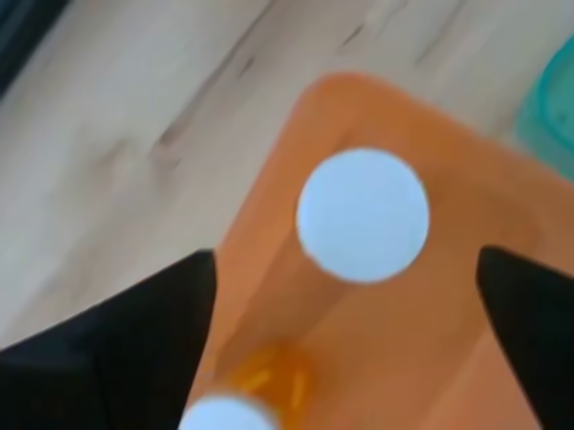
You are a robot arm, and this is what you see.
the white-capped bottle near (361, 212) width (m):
0.045
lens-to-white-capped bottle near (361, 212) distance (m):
0.150
